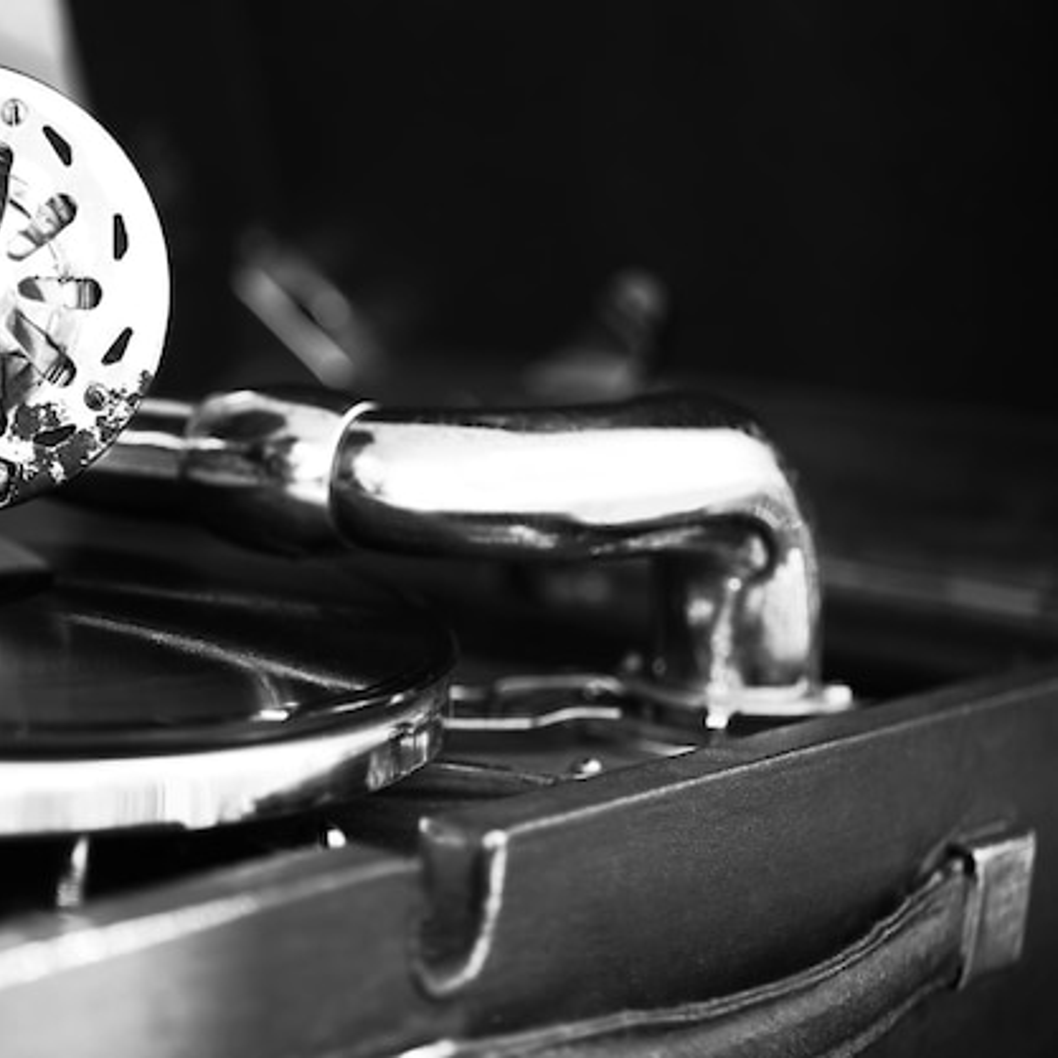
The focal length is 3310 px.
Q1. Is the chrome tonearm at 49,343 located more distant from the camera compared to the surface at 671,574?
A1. No

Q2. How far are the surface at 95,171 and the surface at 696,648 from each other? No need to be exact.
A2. About 13 cm

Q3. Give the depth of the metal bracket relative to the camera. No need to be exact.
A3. About 47 cm

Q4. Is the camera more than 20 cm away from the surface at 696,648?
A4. Yes

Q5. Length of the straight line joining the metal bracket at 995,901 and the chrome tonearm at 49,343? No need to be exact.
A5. About 16 cm

